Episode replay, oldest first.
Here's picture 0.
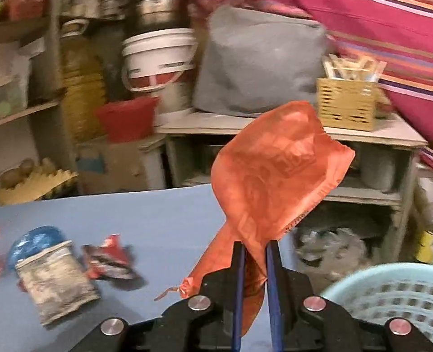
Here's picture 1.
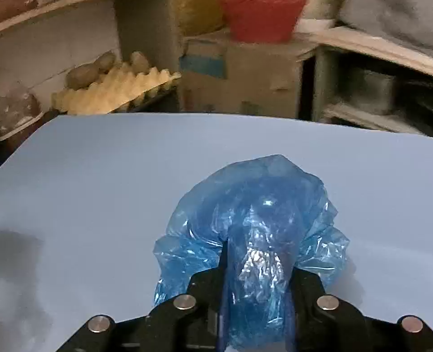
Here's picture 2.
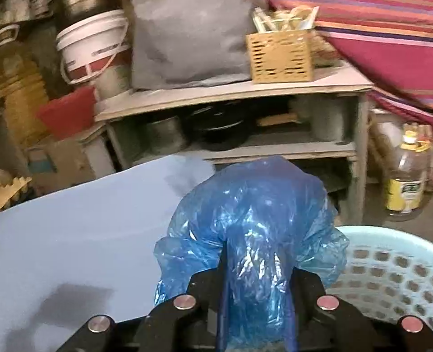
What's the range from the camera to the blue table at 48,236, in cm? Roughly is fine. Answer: 40 centimetres
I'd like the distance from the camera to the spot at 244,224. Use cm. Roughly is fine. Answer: 12 centimetres
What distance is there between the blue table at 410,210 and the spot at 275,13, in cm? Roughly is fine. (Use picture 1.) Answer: 55 centimetres
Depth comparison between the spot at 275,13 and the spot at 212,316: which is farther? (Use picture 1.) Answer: The spot at 275,13
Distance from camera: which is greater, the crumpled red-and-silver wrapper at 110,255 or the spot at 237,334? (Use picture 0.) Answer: The crumpled red-and-silver wrapper at 110,255
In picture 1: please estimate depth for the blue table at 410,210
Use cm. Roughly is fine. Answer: 22 centimetres
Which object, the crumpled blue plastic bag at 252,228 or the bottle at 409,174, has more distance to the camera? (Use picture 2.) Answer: The bottle
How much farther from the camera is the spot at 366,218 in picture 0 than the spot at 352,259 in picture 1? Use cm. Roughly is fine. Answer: 75 centimetres
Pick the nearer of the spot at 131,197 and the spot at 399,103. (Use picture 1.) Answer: The spot at 131,197
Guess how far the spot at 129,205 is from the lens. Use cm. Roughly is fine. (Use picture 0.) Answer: 52 centimetres
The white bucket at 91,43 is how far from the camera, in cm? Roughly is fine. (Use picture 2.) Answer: 87 centimetres
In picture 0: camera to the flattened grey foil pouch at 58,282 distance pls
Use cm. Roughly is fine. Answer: 30 centimetres
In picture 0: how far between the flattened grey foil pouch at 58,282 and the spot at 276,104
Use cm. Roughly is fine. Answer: 73 centimetres
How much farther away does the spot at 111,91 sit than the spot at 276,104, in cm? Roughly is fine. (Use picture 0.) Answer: 34 centimetres
